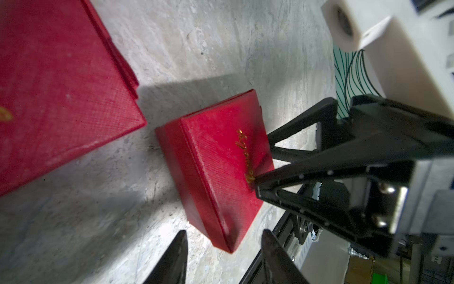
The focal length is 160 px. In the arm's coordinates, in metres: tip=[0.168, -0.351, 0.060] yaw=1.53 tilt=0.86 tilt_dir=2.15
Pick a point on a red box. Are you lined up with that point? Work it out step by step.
Red box: pixel (215, 145)
Spot straight below the gripper: (211, 227)
Gap right in the picture ≈ -0.001 m
Gap up in the picture ≈ 0.050 m
Picture right, in the arm's axes = (cos(yaw), sin(yaw)) = (cos(1.53), sin(1.53)) = (0.041, 0.999)
Picture up, in the arm's axes = (-sin(yaw), cos(yaw)) = (-0.999, 0.041)
Move = gap right · picture right + gap up · picture up = -0.001 · (0.041, 0.999) + 0.050 · (-0.999, 0.041) = (-0.050, 0.001) m
Goal = tip + move = (0.168, -0.351) + (-0.050, 0.001) = (0.118, -0.350) m
Distance to move = √((-0.050)² + 0.001²) = 0.050 m
Lined up (within 0.02 m)? 0.050 ≥ 0.02, so no
